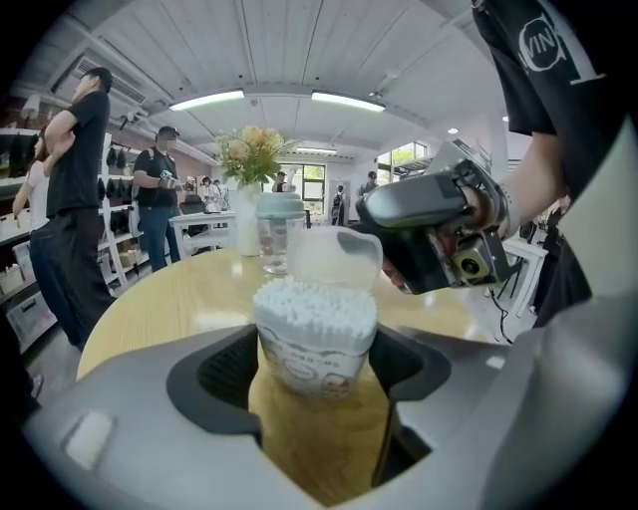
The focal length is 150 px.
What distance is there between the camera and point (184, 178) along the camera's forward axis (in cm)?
315.4

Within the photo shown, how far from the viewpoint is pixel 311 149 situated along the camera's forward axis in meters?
4.27

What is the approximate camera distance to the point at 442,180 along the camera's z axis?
2.99 inches

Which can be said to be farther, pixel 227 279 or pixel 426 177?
pixel 227 279

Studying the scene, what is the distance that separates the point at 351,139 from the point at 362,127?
808 mm

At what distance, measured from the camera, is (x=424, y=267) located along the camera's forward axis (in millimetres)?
117

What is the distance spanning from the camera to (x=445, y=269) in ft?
0.37

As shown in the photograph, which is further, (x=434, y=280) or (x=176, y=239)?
(x=176, y=239)

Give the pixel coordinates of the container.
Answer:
[314, 334]

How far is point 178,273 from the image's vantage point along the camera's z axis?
9.04 inches

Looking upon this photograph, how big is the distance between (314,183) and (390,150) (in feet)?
10.15

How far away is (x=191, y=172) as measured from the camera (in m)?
3.44

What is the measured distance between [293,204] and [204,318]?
21.9 centimetres

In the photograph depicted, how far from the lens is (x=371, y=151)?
4.55 meters

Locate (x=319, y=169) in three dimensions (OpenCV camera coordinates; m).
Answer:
(0.197, -3.368, 5.601)

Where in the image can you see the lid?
[334,258]

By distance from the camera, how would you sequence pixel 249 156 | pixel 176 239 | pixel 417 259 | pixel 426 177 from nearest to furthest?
pixel 426 177 → pixel 417 259 → pixel 249 156 → pixel 176 239

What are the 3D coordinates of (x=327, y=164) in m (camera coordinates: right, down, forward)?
(0.515, -3.538, 5.488)

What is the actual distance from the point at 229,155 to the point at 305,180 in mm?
6107
